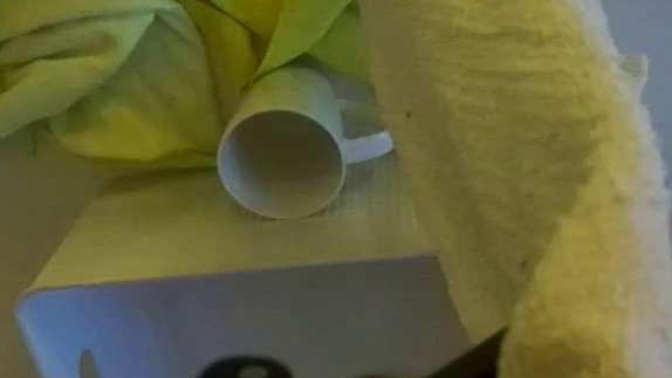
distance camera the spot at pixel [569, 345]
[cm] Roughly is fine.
11 cm
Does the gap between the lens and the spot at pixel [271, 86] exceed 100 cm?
no
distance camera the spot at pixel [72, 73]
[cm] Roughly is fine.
59 cm
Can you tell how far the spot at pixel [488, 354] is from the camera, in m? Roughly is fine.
0.13 m
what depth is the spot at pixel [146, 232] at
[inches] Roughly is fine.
23 in
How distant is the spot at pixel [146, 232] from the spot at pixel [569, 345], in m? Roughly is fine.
0.50 m
